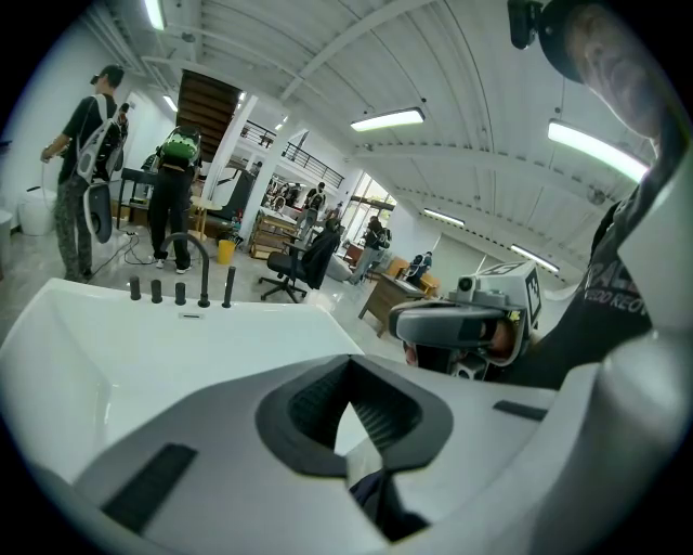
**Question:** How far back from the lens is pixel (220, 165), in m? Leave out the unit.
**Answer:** 2.08

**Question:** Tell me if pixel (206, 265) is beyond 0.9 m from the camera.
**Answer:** no

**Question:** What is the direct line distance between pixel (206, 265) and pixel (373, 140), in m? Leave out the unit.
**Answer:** 3.30

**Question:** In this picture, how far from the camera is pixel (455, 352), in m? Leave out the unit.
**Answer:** 0.14

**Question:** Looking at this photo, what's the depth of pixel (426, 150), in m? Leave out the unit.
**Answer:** 1.93

